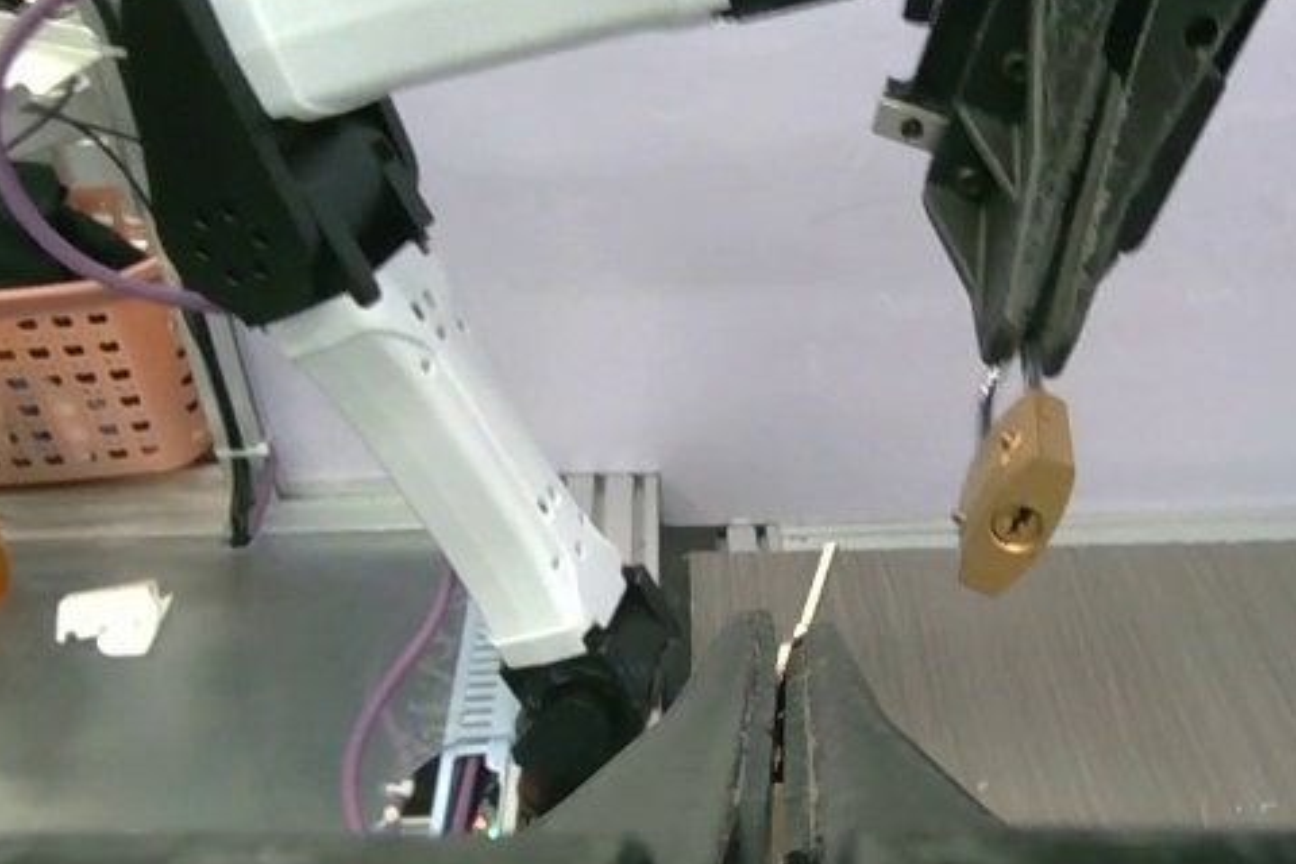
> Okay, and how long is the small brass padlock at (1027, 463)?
1.4 inches
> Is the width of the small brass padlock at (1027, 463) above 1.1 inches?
No
